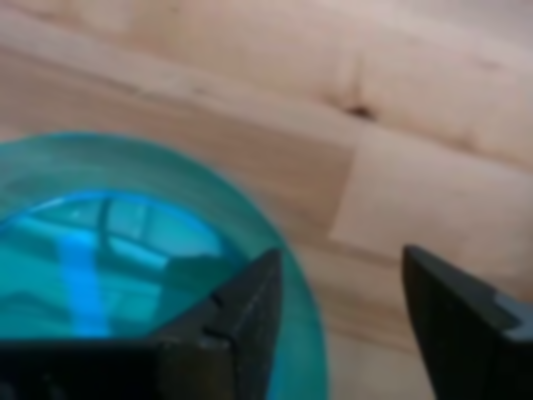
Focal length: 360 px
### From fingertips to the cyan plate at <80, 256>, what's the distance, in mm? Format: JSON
{"value_mm": 90}

